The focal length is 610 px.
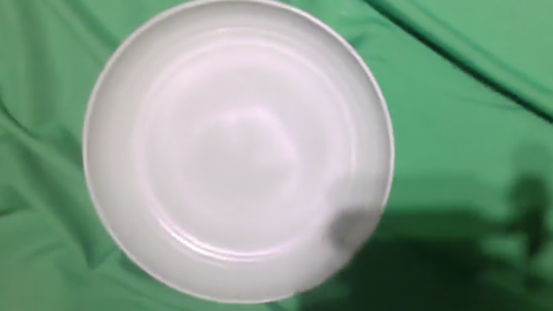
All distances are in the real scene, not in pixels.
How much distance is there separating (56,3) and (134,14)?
0.05 metres

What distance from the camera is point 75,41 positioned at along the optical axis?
16.73 inches

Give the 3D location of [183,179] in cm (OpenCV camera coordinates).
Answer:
(-6.3, 1.6, 42.0)

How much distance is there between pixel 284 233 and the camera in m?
0.41

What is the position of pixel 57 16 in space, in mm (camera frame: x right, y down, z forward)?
(-143, -91, 424)

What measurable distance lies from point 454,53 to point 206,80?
0.16 meters

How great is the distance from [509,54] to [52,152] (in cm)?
31.1

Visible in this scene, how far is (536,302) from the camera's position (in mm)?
406

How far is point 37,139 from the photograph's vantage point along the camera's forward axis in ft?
1.41

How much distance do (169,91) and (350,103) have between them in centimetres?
12.0

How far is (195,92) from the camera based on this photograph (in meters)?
0.41

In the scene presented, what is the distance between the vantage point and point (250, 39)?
0.41 m

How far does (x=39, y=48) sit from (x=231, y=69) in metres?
0.13

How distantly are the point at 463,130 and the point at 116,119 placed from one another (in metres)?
0.23

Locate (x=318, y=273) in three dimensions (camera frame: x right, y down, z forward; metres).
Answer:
(0.028, 0.079, 0.404)

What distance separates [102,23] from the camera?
0.42m

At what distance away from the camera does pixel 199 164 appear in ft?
1.37

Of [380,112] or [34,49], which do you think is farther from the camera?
[34,49]

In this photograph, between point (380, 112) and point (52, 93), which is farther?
point (52, 93)

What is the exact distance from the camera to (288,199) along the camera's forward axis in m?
0.41
